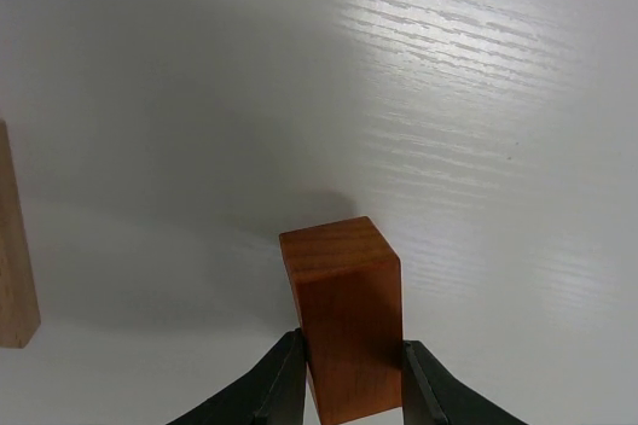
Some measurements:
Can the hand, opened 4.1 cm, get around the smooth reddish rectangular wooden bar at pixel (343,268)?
Yes.
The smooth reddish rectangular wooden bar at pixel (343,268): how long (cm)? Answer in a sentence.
From one end to the other, the smooth reddish rectangular wooden bar at pixel (343,268) is roughly 6.3 cm.
